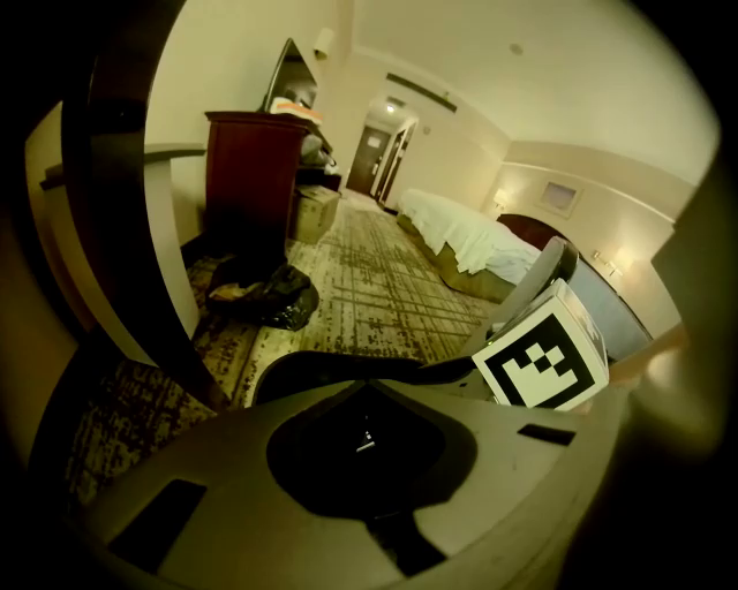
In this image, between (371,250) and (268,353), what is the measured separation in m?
1.158

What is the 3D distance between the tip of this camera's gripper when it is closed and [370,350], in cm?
57.3

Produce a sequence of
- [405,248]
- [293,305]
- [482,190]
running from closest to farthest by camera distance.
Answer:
1. [293,305]
2. [405,248]
3. [482,190]

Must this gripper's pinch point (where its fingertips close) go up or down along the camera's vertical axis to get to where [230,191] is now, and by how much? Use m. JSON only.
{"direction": "up", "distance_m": 0.482}

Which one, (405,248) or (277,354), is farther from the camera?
(405,248)

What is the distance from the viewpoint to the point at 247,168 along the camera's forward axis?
54.4 centimetres

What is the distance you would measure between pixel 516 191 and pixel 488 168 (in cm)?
83.5

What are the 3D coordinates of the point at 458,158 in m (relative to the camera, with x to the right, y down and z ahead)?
(1.923, -2.731, 2.851)

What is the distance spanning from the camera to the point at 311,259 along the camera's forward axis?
1030 mm

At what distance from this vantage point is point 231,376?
15.74 inches

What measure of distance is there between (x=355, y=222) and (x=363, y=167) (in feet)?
9.600

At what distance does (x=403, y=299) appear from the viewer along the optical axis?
3.334 feet

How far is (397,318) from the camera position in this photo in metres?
0.857

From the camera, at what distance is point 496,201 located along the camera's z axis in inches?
119.08

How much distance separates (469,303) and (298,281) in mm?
1294

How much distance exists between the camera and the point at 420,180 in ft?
10.229

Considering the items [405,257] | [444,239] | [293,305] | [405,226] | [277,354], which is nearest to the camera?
[277,354]

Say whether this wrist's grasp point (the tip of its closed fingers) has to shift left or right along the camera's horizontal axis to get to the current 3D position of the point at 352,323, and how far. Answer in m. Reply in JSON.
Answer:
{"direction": "left", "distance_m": 0.064}

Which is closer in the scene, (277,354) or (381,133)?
(277,354)

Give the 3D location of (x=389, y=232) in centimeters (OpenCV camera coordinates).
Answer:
(30.7, -75.0, 217.5)

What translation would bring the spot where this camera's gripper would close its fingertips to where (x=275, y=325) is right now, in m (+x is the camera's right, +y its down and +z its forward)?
(-0.326, 0.072, 0.459)

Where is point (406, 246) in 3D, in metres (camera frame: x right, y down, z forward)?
(0.465, -0.501, 1.910)

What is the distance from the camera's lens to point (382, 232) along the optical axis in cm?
204.1

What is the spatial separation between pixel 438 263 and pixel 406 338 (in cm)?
101.8

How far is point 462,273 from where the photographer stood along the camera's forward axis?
1264 millimetres

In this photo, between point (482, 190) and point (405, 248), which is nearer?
point (405, 248)

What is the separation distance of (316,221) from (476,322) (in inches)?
51.23
